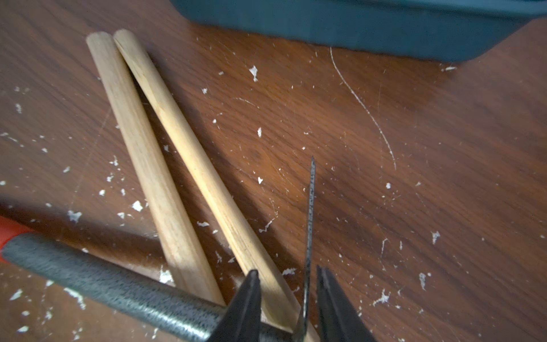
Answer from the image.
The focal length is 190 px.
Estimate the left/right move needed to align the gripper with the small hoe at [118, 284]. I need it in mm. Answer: Seen from the wrist camera, the small hoe at [118, 284] is offset from the fingertips by 109 mm left.
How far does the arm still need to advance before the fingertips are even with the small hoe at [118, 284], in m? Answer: The gripper's remaining advance to be level with the small hoe at [118, 284] is 0.018 m.
